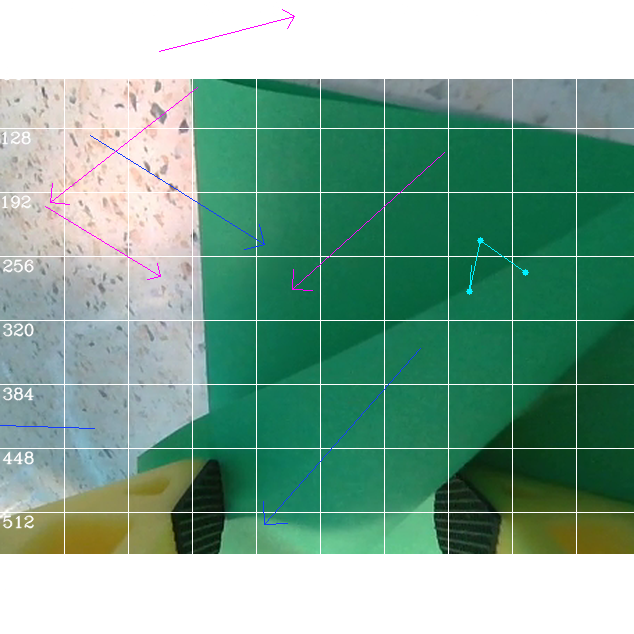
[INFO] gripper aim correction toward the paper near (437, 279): 1.4 cm to the right, 4.0 cm up
